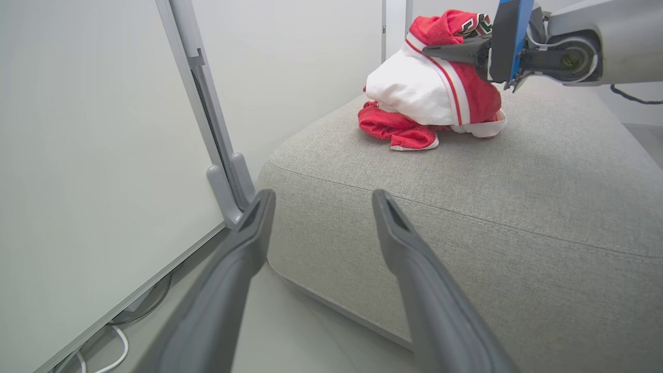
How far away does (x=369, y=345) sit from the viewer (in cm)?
46.4

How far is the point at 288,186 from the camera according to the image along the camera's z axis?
375 millimetres

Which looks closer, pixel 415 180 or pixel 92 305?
pixel 415 180

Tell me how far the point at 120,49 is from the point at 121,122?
0.412 ft

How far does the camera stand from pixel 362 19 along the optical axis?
110.9cm

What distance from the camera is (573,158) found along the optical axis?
27.7 centimetres

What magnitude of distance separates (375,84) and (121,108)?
450 mm

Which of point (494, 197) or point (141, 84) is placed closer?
point (494, 197)

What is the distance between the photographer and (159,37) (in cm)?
47.1

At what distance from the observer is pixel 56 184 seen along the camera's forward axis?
0.38 metres

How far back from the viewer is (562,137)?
1.029 ft

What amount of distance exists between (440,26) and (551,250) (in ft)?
0.87

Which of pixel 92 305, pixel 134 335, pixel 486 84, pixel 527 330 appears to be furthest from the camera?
pixel 134 335

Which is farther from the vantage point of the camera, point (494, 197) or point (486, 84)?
point (486, 84)

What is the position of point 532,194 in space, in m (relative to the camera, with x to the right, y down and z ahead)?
(0.200, 0.015, 0.249)

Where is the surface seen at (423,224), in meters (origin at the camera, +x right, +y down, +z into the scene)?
(0.099, 0.050, 0.274)

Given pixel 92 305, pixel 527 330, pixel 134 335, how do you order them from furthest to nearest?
1. pixel 134 335
2. pixel 92 305
3. pixel 527 330

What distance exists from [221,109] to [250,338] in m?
0.52

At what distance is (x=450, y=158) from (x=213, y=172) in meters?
0.55

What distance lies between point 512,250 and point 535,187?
73 millimetres

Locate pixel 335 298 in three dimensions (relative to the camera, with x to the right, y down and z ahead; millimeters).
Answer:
(5, 196, 410)

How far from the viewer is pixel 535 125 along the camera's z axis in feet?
1.12

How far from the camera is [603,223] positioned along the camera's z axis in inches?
8.48
